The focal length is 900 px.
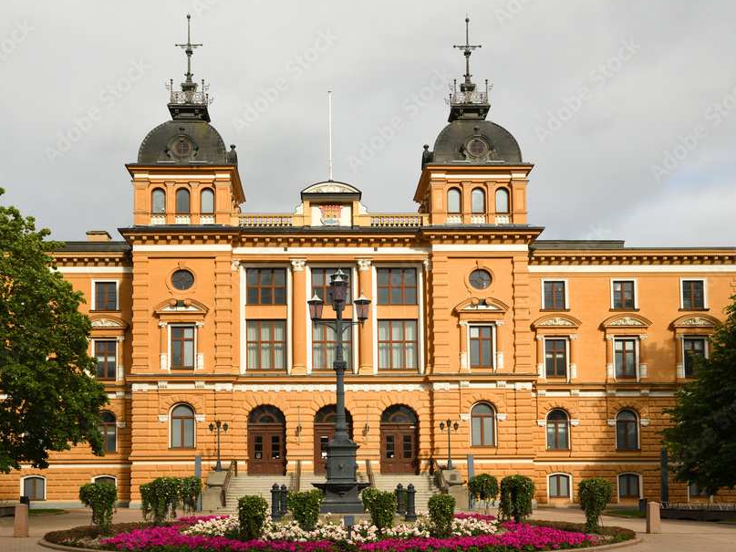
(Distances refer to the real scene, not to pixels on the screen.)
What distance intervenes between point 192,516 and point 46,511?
12146 millimetres

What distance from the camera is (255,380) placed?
4587 centimetres

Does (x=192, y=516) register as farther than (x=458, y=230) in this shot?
No

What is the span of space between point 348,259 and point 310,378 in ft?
21.1

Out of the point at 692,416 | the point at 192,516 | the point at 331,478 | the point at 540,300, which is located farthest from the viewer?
the point at 540,300

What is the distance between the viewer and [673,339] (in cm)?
4976

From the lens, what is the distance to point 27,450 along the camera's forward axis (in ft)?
122

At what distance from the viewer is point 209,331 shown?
45.8 metres

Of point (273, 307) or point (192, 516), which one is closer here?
point (192, 516)

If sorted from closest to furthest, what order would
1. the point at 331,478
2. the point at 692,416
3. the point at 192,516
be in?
the point at 331,478 < the point at 192,516 < the point at 692,416

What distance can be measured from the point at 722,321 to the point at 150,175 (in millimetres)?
31691

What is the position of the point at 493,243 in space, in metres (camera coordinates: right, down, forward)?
(6.52, -1.71, 47.11)

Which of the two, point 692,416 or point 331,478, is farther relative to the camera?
point 692,416

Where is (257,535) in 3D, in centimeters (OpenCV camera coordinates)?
(-296, 694, 2423)

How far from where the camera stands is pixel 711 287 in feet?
165

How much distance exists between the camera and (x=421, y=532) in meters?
24.6

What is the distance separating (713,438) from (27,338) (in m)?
29.5

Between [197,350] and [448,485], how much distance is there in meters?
14.2

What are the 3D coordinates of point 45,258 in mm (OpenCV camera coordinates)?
(-13322, -714, 36877)

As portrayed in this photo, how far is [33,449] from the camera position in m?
37.4

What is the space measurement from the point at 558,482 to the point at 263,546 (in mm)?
28567

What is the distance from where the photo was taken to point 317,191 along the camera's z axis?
156ft

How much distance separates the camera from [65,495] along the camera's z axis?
151 ft
